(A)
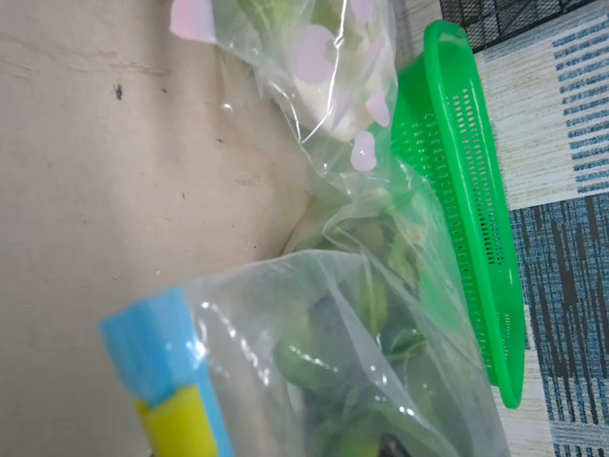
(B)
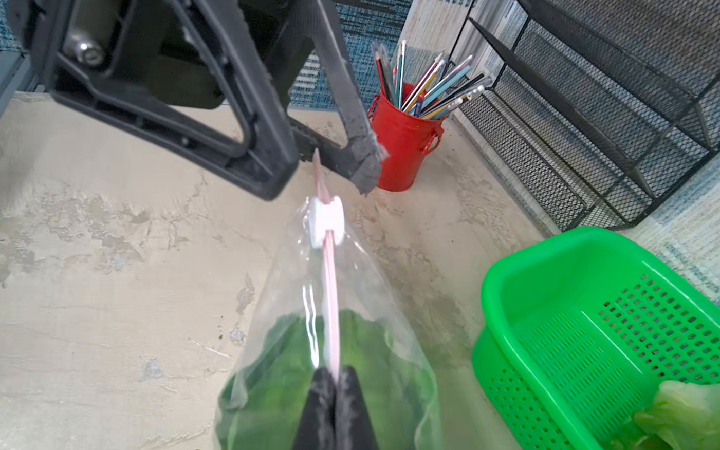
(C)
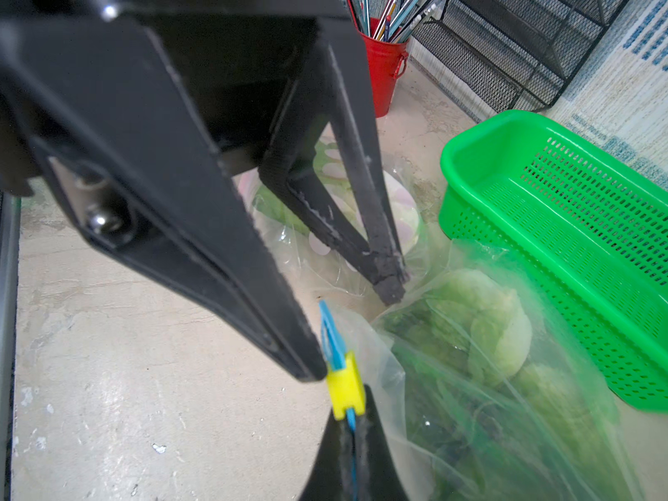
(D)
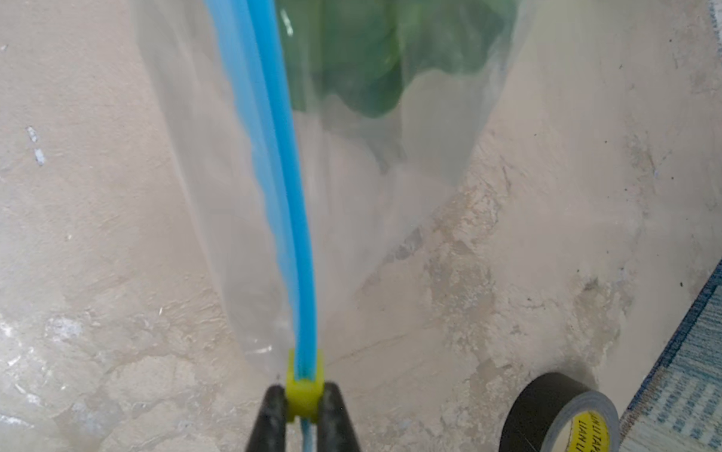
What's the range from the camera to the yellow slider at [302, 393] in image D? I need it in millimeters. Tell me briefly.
Around 97 millimetres.
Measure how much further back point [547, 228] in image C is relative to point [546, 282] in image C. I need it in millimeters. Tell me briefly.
Approximately 137 millimetres.
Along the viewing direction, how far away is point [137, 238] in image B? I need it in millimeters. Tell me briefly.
Around 337 millimetres.
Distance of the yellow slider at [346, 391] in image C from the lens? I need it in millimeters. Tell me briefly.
Looks like 86 millimetres.
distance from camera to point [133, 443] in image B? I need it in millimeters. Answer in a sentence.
It's 242 millimetres away.
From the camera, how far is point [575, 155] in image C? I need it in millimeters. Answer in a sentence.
The camera is 392 millimetres from point [575, 155] in image C.
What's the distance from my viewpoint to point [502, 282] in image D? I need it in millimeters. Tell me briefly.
343 millimetres from the camera.
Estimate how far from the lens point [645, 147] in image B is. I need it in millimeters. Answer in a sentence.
I'd estimate 462 millimetres.
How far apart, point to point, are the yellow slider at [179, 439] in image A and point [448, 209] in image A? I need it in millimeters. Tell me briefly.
Around 328 millimetres.
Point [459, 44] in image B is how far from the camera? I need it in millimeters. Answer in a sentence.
Its depth is about 678 millimetres.
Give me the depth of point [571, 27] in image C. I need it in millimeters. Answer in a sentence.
It's about 408 millimetres away.
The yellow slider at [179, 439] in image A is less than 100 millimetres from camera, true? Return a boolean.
True
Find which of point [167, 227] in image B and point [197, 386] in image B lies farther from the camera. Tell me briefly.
Point [167, 227] in image B, by depth.
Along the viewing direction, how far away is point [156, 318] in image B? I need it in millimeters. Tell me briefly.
Approximately 297 millimetres.
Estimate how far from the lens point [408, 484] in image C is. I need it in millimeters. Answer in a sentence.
I'd estimate 203 millimetres.
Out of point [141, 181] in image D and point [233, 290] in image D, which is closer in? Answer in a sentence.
Point [141, 181] in image D is closer.
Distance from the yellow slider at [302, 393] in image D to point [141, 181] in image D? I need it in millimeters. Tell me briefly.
Around 143 millimetres.
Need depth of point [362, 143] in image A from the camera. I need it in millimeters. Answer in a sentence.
That's 247 millimetres.
